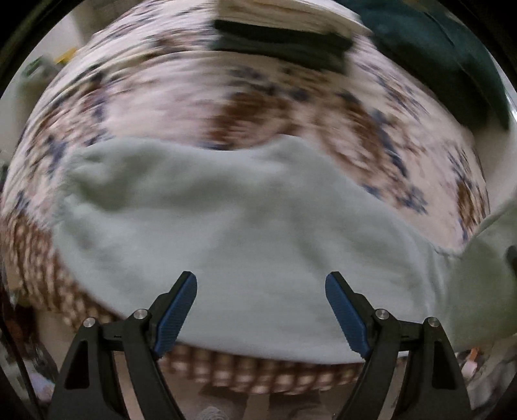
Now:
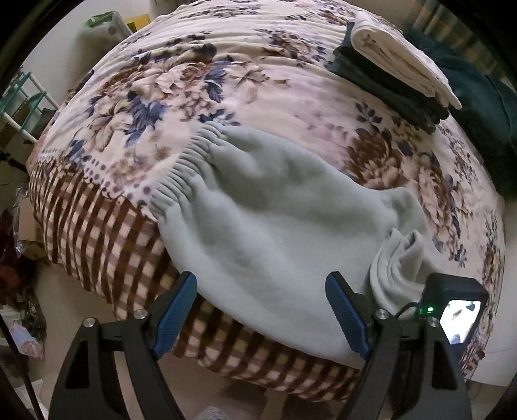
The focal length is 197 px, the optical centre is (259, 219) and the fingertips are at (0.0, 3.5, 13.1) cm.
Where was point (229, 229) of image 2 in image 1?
[92, 233]
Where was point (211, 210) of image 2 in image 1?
[75, 222]
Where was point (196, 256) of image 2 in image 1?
[77, 261]
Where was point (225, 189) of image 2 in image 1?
[91, 200]
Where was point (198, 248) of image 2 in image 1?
[77, 254]
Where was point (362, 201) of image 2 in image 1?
[214, 167]
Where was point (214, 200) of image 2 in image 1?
[78, 213]
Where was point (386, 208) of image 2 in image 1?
[260, 164]
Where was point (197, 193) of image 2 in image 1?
[65, 211]
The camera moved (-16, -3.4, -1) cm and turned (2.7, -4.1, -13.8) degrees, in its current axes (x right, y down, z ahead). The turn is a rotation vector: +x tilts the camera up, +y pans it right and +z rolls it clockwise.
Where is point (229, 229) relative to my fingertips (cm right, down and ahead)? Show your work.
In image 1: (92, 233)
Lens distortion: too large to triangulate
Estimated depth: about 20.6 cm
Right of the camera = (x - centre x) * depth / focal length = (229 - 259) * 20.6 / 197 = -3.1 cm
Down from the camera = (y - centre y) * depth / focal length = (229 - 219) * 20.6 / 197 = 1.0 cm
From the fingertips = (right, down, depth) - fingertips = (-3.1, 1.0, 20.6) - (0.0, 3.5, 13.1) = (-3.1, -2.5, 7.5) cm
Is that point where the fingertips would close? no
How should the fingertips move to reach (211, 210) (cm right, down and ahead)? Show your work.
In image 1: (75, 222)
Lens distortion: too large to triangulate
Estimated depth: about 20.7 cm
Right of the camera: about -5.2 cm
Down from the camera: about -1.0 cm
From the fingertips = (right, down, depth) - fingertips = (-5.2, -1.0, 20.7) - (0.0, 3.5, 13.1) = (-5.2, -4.5, 7.6) cm
Is that point where the fingertips would close? no
